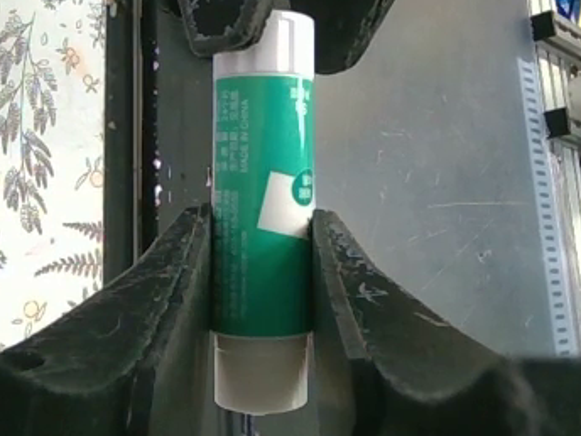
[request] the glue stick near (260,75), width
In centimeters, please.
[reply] Just about 1.8 centimeters.
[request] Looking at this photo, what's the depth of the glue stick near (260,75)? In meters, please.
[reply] Roughly 0.132 meters.
